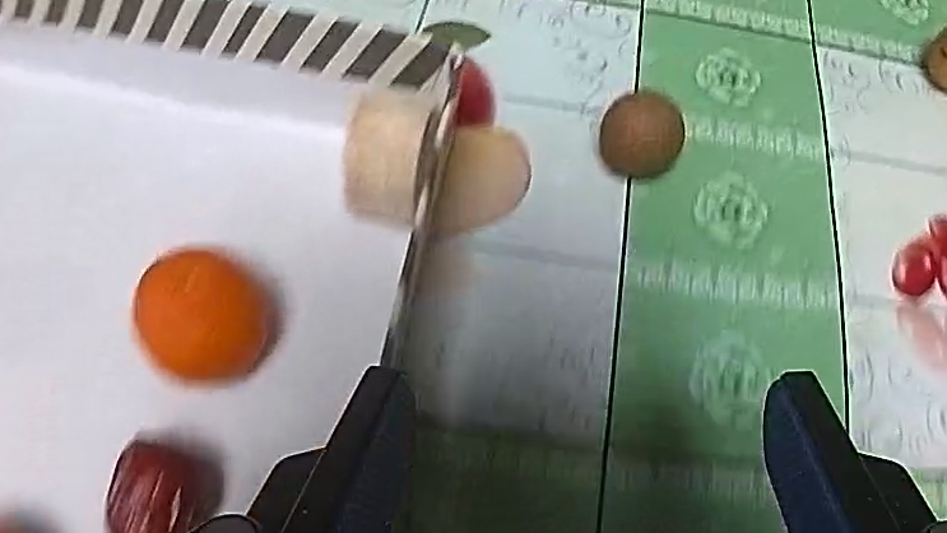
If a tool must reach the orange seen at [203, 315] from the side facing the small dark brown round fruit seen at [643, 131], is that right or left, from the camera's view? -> Right.
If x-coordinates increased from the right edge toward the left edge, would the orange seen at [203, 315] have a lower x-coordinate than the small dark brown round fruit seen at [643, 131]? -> No.
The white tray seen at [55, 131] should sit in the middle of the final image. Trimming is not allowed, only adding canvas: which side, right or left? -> Left.
